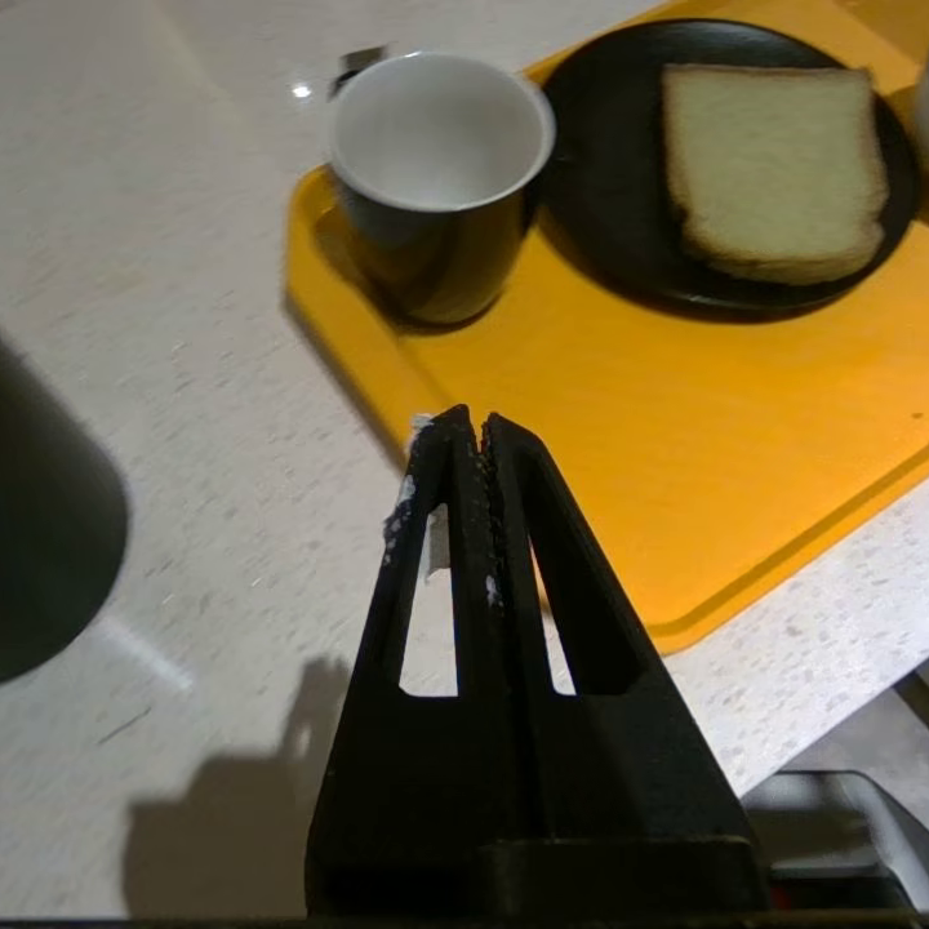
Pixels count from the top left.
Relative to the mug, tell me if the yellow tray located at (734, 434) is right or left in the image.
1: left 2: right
2
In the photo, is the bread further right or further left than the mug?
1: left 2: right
2
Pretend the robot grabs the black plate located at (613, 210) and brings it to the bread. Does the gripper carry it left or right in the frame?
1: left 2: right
2
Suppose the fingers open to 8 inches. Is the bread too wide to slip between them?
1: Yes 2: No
2
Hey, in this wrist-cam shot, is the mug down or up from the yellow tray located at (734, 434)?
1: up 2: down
1
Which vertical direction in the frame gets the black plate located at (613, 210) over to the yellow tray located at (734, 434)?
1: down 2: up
1
